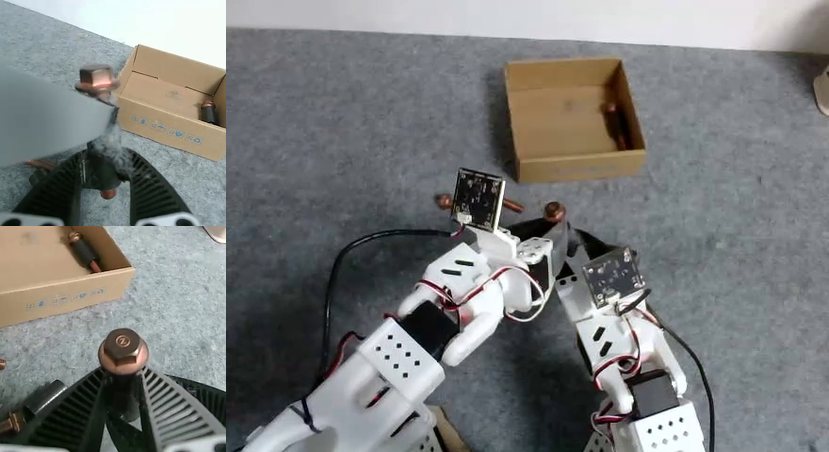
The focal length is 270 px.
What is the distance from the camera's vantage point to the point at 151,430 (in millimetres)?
86

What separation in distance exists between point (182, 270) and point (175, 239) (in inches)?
2.96

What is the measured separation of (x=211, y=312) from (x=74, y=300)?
0.671 feet

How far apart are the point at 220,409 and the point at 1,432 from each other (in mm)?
154

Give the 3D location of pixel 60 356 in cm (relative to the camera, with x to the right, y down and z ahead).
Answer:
(-4.9, 1.7, 25.7)

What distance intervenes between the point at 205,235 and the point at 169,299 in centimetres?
21.3

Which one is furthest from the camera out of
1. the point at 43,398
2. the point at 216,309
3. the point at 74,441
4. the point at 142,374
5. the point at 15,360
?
the point at 216,309

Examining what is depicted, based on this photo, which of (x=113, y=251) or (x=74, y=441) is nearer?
(x=74, y=441)

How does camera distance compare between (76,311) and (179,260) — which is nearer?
(76,311)

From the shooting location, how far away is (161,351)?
11.83 inches

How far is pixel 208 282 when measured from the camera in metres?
0.406

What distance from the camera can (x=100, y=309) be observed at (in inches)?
11.90

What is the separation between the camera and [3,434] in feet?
0.671

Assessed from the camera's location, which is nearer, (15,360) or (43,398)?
(43,398)

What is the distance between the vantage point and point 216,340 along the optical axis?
34.0 cm

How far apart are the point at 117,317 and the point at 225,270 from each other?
0.249m

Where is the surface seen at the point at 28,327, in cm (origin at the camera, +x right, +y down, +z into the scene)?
(-8.0, -1.1, 26.2)

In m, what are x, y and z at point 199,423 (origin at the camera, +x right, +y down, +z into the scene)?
(0.028, 0.027, 0.085)

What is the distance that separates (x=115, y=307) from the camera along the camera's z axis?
31.2cm

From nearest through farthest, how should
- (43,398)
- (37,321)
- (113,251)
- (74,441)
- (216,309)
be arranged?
1. (74,441)
2. (43,398)
3. (37,321)
4. (113,251)
5. (216,309)

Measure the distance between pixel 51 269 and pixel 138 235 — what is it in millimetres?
167

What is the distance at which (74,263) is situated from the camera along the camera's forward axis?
1.069 ft

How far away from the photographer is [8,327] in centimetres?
25.5
